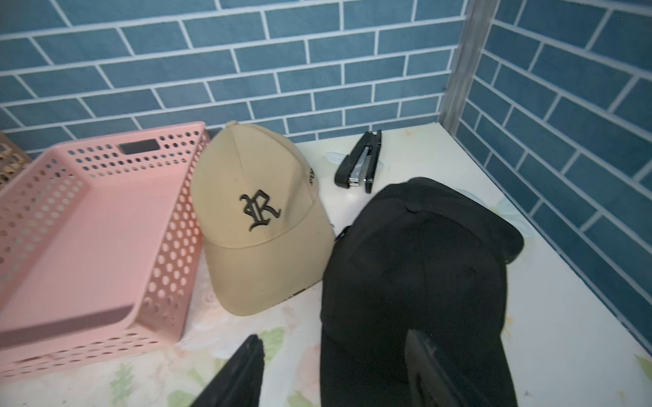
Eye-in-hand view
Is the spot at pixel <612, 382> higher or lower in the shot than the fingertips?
lower
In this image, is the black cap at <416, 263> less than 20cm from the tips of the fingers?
yes
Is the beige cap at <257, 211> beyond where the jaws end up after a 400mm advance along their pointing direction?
no
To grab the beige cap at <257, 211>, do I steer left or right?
left
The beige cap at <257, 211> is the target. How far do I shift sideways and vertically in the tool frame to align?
9.2cm to the left, then 4.0cm down
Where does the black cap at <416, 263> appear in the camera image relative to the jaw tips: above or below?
above
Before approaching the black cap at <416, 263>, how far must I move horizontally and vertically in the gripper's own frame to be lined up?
7.2cm to the right, then 3.5cm down
